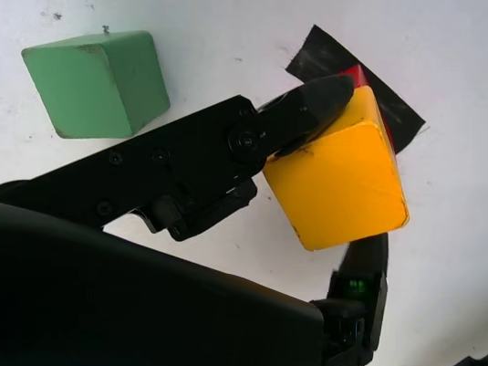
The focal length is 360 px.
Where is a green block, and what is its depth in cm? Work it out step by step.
Position in the image: (98, 82)
Endpoints: (42, 99), (160, 74)
Size in the image = sqrt((160 - 42)^2 + (99 - 74)^2) = 121 px
Actual size ≈ 6.5 cm
Distance from the camera = focal length * actual size / size in the image = 360 * 6.5 / 121 = 19.3 cm
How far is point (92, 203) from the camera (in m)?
0.07
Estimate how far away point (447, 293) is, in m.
0.31
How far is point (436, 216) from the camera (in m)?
0.26
